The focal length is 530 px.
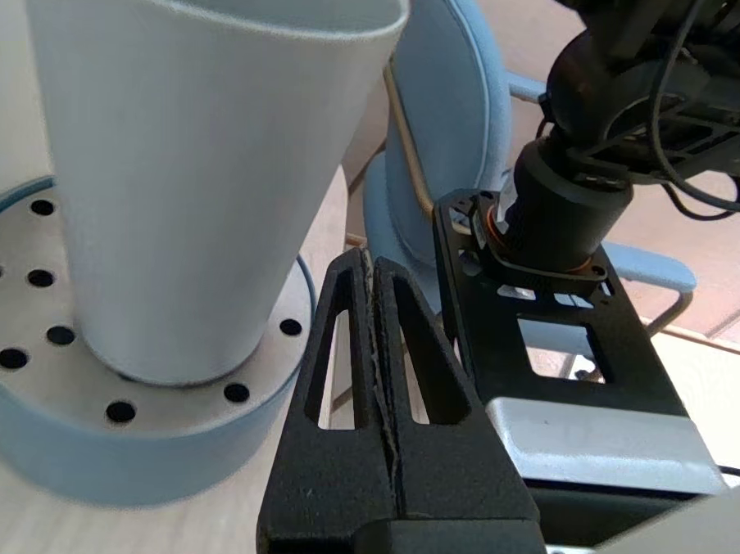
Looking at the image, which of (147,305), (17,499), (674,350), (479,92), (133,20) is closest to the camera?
(133,20)

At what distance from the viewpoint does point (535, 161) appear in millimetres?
388

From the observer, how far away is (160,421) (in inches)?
5.89

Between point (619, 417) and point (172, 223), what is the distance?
318mm

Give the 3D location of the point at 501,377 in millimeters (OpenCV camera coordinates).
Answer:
(84, 65, 349)

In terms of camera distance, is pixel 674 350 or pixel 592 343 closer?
pixel 592 343

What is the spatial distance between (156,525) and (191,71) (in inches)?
6.27

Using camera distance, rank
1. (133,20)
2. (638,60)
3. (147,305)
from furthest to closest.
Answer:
(638,60)
(147,305)
(133,20)

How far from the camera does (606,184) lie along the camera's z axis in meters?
0.377

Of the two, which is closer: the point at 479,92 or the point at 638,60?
the point at 638,60

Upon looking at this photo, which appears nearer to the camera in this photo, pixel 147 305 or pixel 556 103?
pixel 147 305

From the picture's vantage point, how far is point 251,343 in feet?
0.542

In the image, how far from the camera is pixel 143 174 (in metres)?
0.107

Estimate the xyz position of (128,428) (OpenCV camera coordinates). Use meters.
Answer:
(-0.069, 0.044, 0.145)

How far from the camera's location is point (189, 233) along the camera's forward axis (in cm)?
11.7

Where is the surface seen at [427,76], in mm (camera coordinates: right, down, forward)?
(77, -276, 743)

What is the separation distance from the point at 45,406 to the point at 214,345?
5.0 centimetres

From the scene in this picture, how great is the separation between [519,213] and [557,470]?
0.184 metres

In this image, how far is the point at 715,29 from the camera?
0.308 meters

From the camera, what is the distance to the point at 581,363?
38.8cm

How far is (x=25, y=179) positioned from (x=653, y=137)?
31.5 cm

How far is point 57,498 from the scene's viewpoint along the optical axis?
0.564ft

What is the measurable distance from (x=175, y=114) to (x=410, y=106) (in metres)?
0.756
